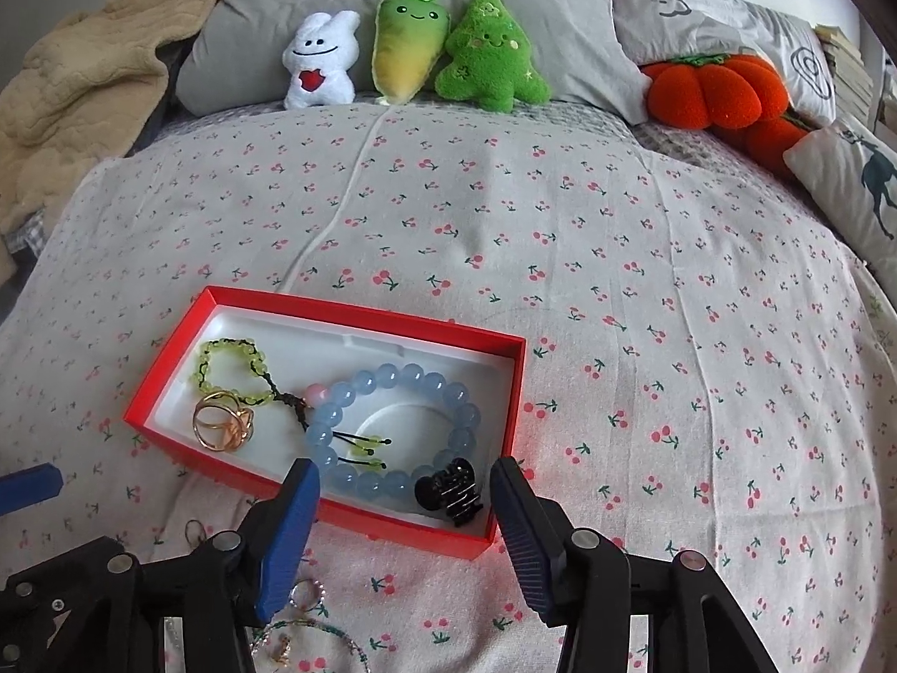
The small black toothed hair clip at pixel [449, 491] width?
2.1 cm.
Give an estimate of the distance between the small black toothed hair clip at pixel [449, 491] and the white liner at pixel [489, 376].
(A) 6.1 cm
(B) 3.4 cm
A
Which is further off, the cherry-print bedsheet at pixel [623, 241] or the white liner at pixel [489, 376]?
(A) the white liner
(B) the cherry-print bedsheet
B
